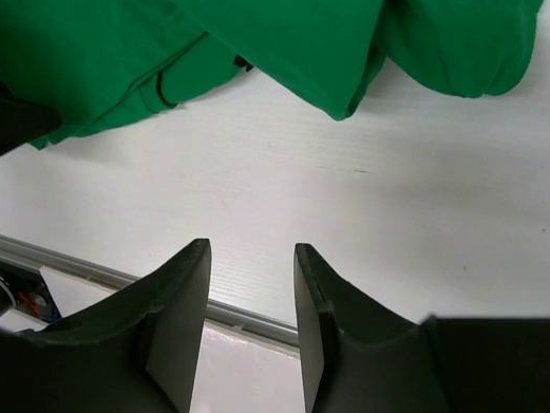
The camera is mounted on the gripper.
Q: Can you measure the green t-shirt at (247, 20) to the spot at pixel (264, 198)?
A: 15.5 centimeters.
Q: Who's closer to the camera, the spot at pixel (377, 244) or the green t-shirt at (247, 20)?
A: The green t-shirt at (247, 20).
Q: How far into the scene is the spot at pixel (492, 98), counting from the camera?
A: 20.4 centimeters.
